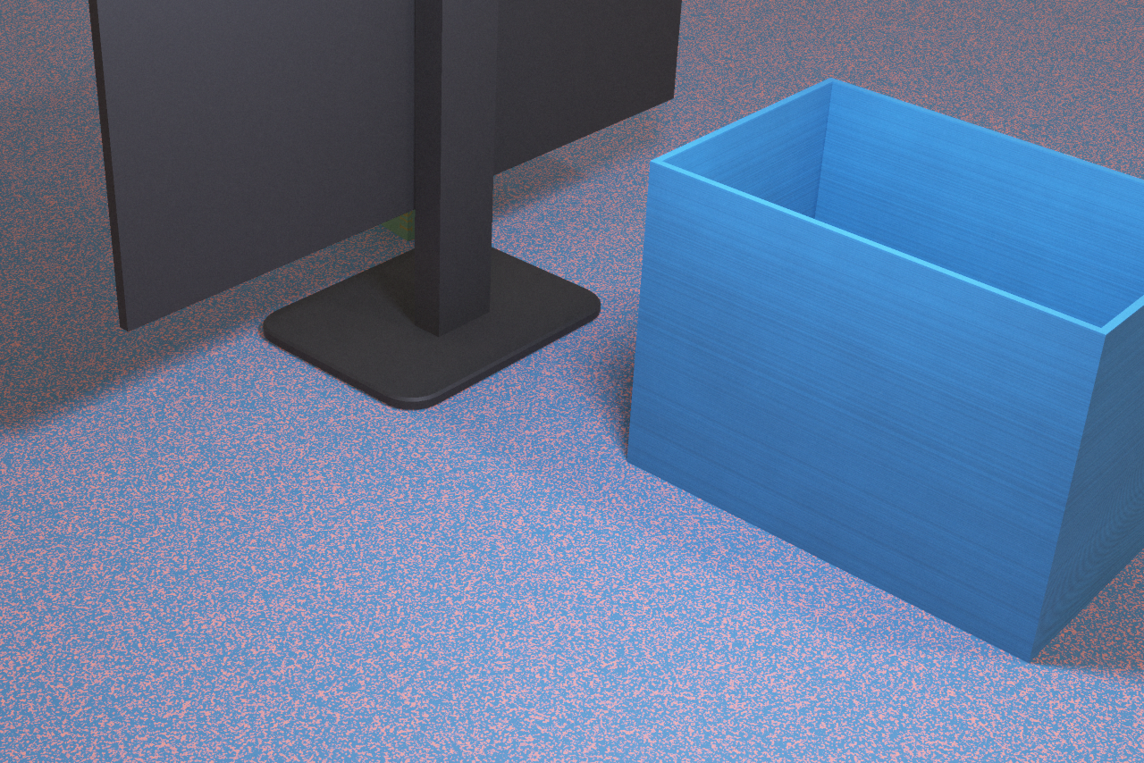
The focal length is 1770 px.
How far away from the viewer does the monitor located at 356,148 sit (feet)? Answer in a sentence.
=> The distance between the camera and the monitor located at 356,148 comes out to 3.9 feet.
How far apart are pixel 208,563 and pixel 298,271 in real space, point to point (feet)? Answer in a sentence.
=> A straight line from pixel 208,563 to pixel 298,271 would be 1.3 feet long.
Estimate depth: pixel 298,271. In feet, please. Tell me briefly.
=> The depth of pixel 298,271 is 4.6 feet.
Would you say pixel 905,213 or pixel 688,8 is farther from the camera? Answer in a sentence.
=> Between pixel 905,213 and pixel 688,8, the more distant from the lens is pixel 688,8.
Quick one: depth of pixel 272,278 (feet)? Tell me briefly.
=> In camera coordinates, pixel 272,278 has a depth of 4.6 feet.
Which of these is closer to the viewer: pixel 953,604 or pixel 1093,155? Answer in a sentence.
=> For pixel 953,604 versus pixel 1093,155, closer to the camera is pixel 953,604.
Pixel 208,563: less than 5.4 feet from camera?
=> Yes
